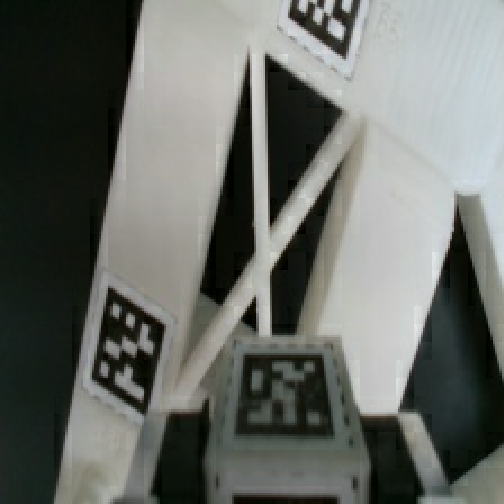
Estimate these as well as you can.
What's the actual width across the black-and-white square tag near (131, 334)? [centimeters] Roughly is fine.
3 cm
